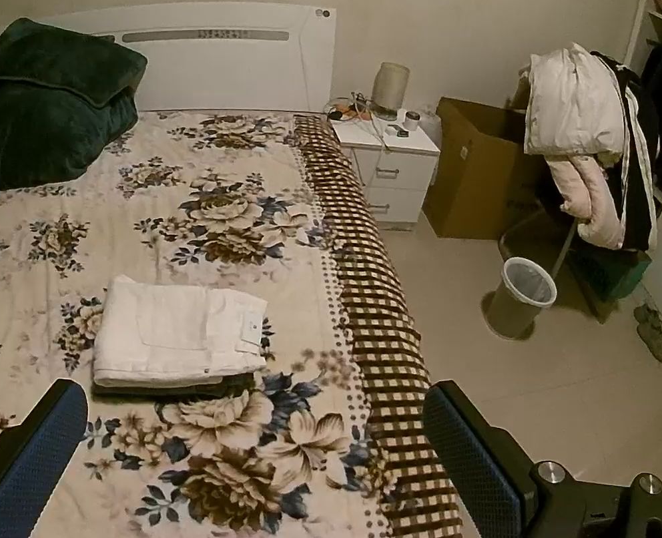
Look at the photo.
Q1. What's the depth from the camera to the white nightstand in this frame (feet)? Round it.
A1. 6

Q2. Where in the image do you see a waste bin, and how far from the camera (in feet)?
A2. [520, 304], 5ft

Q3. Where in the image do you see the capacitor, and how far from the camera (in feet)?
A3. Not found

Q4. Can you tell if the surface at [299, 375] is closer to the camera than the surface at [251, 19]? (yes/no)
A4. Yes

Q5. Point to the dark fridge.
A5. No dark fridge visible

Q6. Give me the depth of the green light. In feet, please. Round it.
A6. Not in the image

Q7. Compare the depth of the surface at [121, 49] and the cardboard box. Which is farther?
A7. cardboard box

